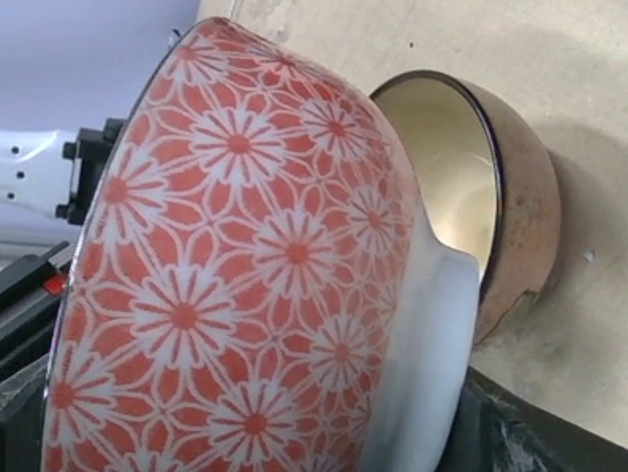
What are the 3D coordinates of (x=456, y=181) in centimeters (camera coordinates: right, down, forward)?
(6.9, -2.6, 35.0)

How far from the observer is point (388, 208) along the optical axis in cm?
10.8

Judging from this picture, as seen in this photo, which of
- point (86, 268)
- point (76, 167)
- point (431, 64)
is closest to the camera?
point (86, 268)

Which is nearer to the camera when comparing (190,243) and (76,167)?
(190,243)

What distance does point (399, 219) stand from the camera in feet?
0.359

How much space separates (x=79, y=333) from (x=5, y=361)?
104 millimetres

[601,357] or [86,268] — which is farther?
[601,357]

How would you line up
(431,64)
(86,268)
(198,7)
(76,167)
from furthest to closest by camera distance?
(198,7)
(76,167)
(431,64)
(86,268)

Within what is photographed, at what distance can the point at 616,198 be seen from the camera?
28.9 cm

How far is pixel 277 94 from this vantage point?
10.7 centimetres

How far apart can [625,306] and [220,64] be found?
0.226 metres

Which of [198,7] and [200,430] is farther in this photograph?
[198,7]

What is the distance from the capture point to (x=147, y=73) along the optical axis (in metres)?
0.816

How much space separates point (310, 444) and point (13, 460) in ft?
0.143

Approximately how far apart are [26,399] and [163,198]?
0.041 m

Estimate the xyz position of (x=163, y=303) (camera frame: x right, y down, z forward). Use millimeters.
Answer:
(-20, 9, 91)

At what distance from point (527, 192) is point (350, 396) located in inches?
7.10

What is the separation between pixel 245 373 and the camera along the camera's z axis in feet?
0.306

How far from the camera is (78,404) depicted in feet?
0.294

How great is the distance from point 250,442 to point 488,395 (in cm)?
4.0

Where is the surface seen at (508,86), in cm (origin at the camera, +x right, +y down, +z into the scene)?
(9.3, -7.1, 34.6)

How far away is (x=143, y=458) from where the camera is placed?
0.301 feet

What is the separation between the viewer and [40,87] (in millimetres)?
777
